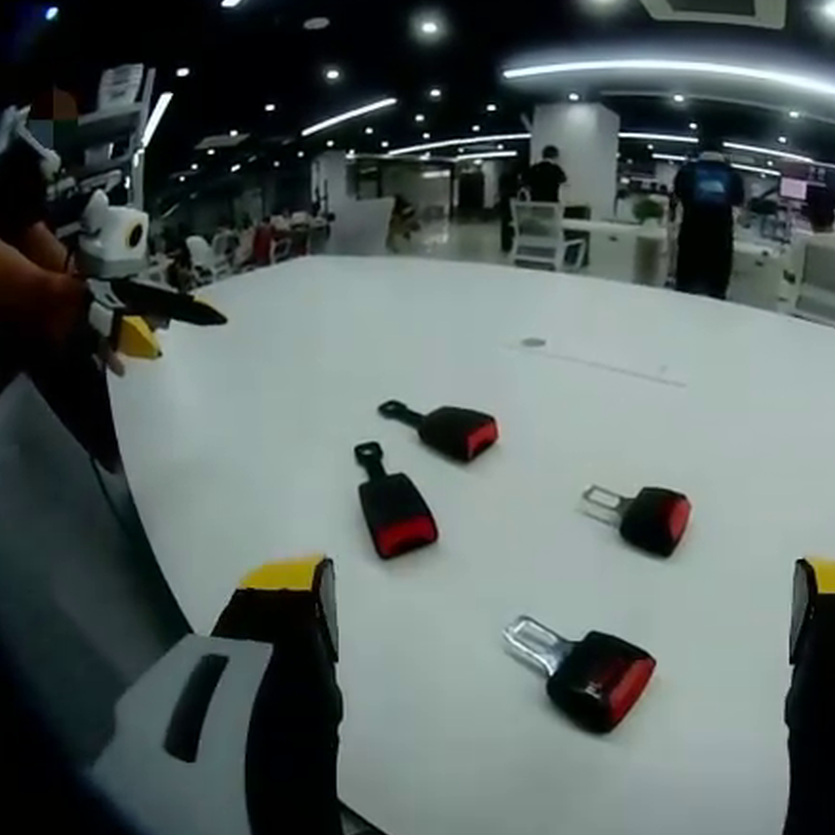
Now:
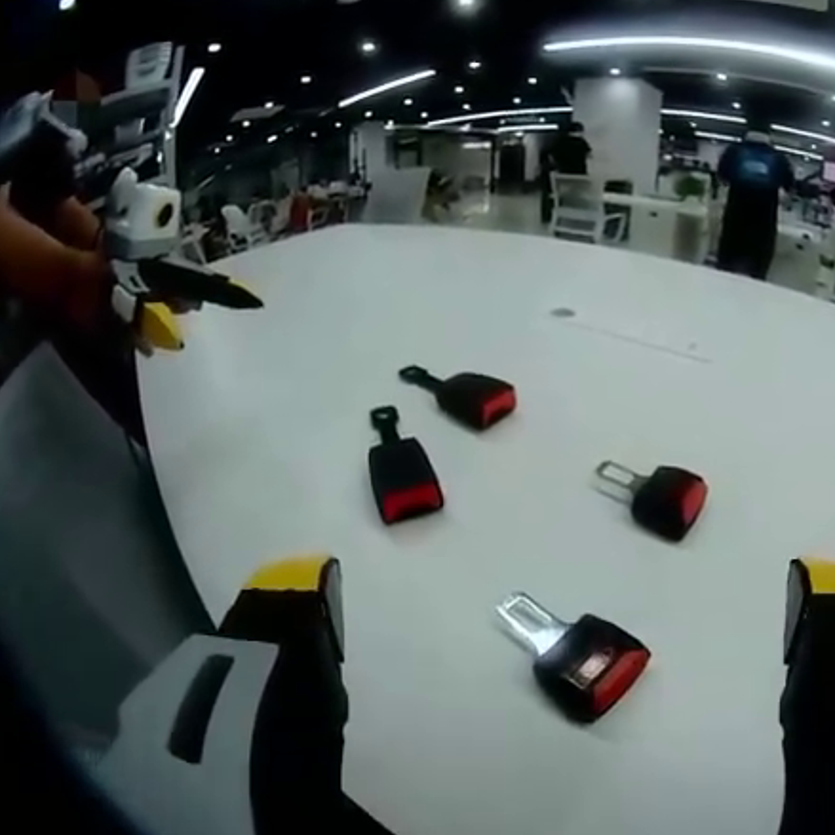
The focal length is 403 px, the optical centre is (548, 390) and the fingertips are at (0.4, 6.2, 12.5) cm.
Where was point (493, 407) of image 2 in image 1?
[477, 440]
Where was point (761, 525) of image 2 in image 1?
[745, 536]
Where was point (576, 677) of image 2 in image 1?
[590, 689]
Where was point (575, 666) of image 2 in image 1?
[588, 680]
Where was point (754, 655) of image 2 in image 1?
[756, 660]
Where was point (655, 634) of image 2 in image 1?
[655, 645]
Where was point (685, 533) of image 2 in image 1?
[673, 549]
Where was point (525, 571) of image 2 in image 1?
[524, 594]
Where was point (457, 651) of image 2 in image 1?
[468, 675]
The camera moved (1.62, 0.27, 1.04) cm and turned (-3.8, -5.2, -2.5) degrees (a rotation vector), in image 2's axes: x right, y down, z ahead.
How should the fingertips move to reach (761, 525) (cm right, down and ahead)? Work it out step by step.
Same point in image 1: (745, 536)
Lens distortion: too large to triangulate
Estimated depth ≈ 27.8 cm
Right of the camera ≈ 17.1 cm
Down from the camera ≈ 10.9 cm
From the fingertips = (right, down, depth) - fingertips = (17.1, 10.9, 27.8) - (0.4, 6.2, 12.5) = (16.7, 4.7, 15.3) cm
If I closed now, would that point be between the fingertips? no
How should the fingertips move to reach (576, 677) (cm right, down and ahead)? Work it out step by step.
Same point in image 1: (590, 689)
Lens distortion: large, but it has little effect on this depth
With the camera's turn undone = (590, 689) rotated by (3.8, 5.2, 2.5) degrees = (612, 655)
Parallax in x = 612 - 576 = 36 px
Pixels from centre = 612 - 548 = 64 px
Depth = (focal length · move right - pixels from centre · move ahead) / parallax = (403 · 1.62 - 64 · 1.04) / 36 = (652.86 - 66.56) / 36 = 586.3 / 36 = 16.3 cm
Right of the camera ≈ 1.4 cm
Down from the camera ≈ 14.2 cm
From the fingertips = (right, down, depth) - fingertips = (1.4, 14.2, 16.3) - (0.4, 6.2, 12.5) = (1.0, 8.0, 3.8) cm
If I closed now, would that point be between the fingertips? no
